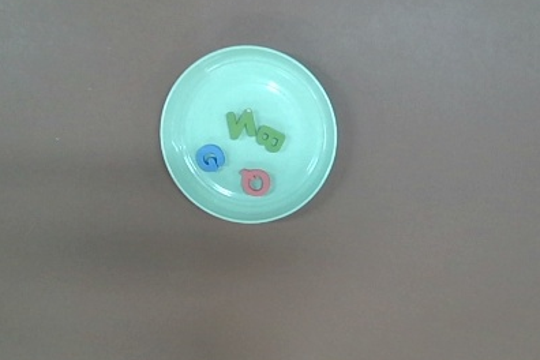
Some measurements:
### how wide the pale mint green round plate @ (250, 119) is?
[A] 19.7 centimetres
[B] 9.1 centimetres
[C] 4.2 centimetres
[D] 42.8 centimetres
[A] 19.7 centimetres

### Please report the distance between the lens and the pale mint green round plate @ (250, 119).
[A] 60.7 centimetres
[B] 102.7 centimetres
[A] 60.7 centimetres

